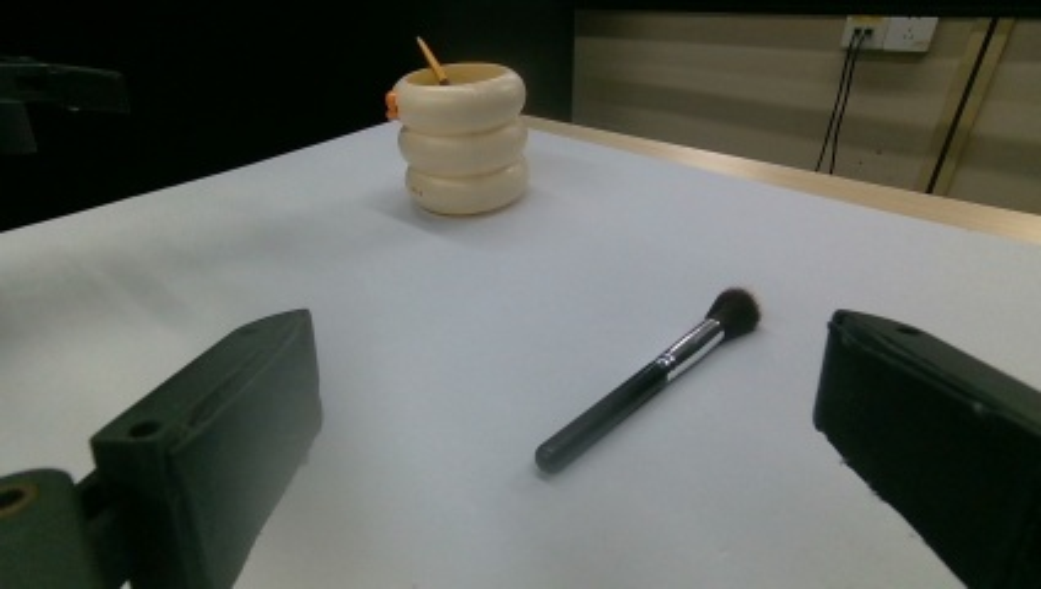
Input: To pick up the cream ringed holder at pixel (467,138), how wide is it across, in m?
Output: Around 0.10 m across.
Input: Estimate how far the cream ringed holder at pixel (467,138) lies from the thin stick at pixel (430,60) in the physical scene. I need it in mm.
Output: I'd say 91 mm.
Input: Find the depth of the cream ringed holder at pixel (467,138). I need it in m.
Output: 0.38 m.
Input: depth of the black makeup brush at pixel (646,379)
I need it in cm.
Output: Approximately 24 cm.
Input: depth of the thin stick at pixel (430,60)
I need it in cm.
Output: The thin stick at pixel (430,60) sits about 42 cm away.
